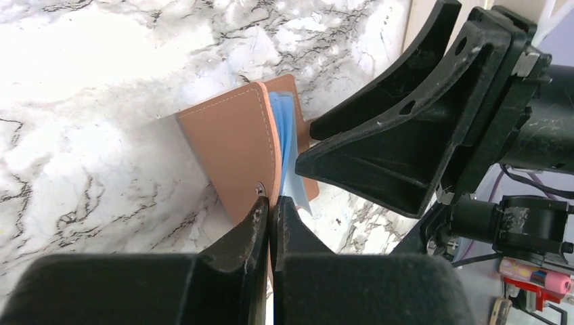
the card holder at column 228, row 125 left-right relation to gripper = left
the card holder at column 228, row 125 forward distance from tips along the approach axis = 2.3 cm
